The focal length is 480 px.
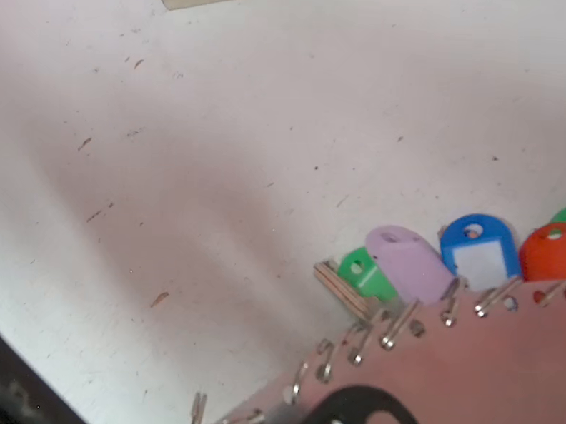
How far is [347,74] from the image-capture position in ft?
0.83

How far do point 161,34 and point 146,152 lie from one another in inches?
3.76

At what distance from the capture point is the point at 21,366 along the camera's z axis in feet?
0.24

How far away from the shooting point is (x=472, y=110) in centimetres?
22.6

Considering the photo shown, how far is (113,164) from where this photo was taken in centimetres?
26.4

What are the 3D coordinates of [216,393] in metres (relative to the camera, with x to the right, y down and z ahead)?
(-0.027, 0.067, 0.185)

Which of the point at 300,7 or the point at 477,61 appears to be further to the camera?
the point at 300,7

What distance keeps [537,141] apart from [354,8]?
11.7cm

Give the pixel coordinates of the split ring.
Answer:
(192, 422)

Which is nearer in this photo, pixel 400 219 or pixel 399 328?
pixel 399 328

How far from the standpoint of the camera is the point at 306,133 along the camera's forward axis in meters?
0.24

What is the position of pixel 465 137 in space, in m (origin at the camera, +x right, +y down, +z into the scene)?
(0.071, -0.028, 0.220)

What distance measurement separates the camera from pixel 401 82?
24.3 cm

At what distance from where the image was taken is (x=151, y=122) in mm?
274

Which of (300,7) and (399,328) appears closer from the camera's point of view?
(399,328)

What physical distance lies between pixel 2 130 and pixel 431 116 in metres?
0.27

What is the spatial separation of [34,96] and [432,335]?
30.7 cm

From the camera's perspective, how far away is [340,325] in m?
0.19
